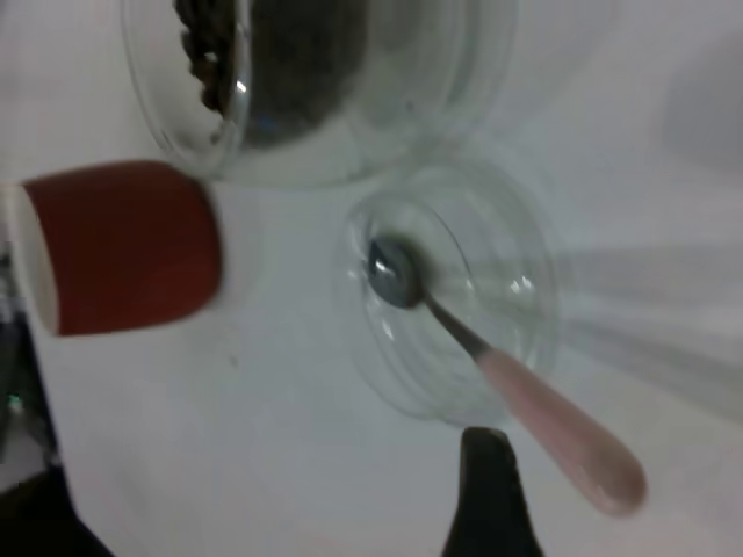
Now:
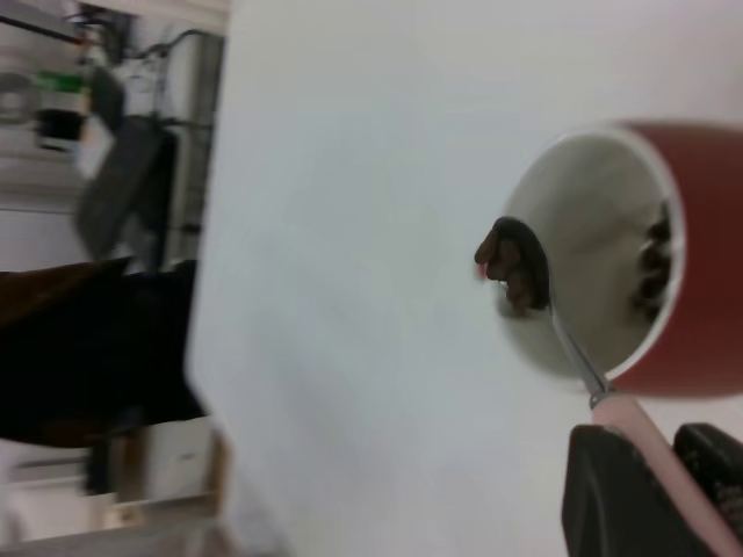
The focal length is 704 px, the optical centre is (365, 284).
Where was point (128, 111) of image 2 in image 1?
[2, 322]
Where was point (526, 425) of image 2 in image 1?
[178, 402]
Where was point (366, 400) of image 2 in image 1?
[131, 449]
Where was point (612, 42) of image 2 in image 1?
[124, 138]
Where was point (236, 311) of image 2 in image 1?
[68, 437]
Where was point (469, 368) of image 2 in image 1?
[152, 384]
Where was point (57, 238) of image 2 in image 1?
out of view
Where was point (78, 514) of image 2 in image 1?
out of view
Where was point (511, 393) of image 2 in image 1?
[168, 386]
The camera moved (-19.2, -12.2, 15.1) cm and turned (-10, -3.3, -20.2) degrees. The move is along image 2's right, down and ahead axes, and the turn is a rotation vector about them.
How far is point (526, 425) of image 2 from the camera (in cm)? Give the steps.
Same point in image 1: (178, 402)
Lens distortion: small
Corrected for the turn = (178, 402) rotated by (10, 3.3, 20.2) degrees = (214, 217)
Parallax in x = 214 - 526 = -312 px
Pixels from centre = 214 - 365 = -151 px
Depth = (focal length · move right - pixels from centre · move ahead) / parallax = (704 · (-19.2) - (-151) · 15.1) / (-312) = (-13516.8 - (-2280.1)) / (-312) = -11236.7 / (-312) = 36.0 cm
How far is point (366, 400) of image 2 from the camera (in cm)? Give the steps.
Same point in image 1: (131, 449)
Lens distortion: small
Corrected for the turn = (131, 449) rotated by (10, 3.3, 20.2) degrees = (158, 244)
Parallax in x = 158 - 366 = -208 px
Pixels from centre = 158 - 365 = -207 px
Depth = (focal length · move right - pixels from centre · move ahead) / parallax = (704 · (-19.2) - (-207) · 15.1) / (-208) = (-13516.8 - (-3125.7)) / (-208) = -10391.1 / (-208) = 50.0 cm
